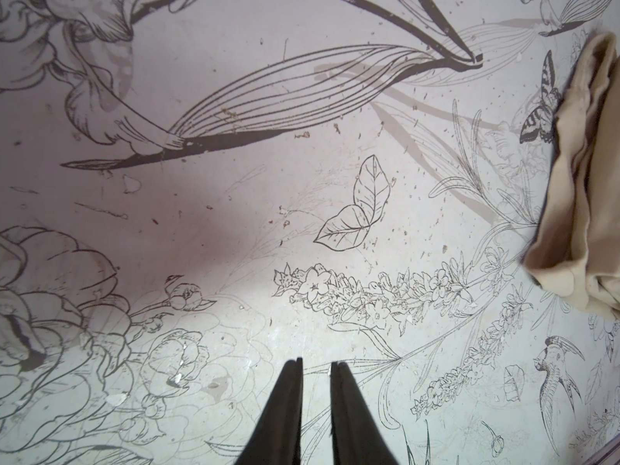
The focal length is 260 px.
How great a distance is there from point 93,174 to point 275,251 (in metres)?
0.09

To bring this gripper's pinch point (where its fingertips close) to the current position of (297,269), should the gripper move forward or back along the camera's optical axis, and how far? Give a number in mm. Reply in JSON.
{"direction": "forward", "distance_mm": 56}

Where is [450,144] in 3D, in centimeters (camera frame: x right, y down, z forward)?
(10.6, -6.2, 19.1)

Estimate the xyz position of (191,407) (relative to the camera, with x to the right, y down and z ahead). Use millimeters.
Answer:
(-60, 83, 136)

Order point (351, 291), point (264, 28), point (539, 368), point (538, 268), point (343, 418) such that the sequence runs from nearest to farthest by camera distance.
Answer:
point (343, 418), point (264, 28), point (351, 291), point (538, 268), point (539, 368)

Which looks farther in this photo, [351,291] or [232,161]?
[351,291]

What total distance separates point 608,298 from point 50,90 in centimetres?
47.5

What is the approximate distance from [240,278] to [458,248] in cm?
17.0

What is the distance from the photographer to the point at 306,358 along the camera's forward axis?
0.16 meters

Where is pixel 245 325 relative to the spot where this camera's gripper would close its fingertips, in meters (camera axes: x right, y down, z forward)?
(-0.038, -0.002, 0.047)

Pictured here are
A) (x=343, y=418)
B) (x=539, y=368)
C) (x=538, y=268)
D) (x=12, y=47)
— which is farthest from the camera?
(x=539, y=368)

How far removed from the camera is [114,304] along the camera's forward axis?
0.12 meters

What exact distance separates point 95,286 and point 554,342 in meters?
0.41

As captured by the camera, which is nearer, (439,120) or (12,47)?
(12,47)

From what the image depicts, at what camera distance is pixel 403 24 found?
16.5 centimetres

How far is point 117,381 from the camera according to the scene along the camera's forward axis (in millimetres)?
122

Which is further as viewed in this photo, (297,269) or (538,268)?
(538,268)

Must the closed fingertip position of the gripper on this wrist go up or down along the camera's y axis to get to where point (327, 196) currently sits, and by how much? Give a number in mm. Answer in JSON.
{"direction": "up", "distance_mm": 69}

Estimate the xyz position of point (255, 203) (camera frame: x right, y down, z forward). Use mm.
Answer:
(-29, -14, 139)

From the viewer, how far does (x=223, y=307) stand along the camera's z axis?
0.14 meters

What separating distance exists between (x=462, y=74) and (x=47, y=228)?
0.850 feet

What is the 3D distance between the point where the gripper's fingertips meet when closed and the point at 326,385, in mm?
83

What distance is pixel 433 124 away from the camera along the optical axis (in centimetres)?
18.3

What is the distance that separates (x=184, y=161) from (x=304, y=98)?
7.1 cm

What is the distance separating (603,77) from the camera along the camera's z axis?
0.849 ft

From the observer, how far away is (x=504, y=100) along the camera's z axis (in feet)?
0.70

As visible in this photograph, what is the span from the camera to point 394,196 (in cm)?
17.5
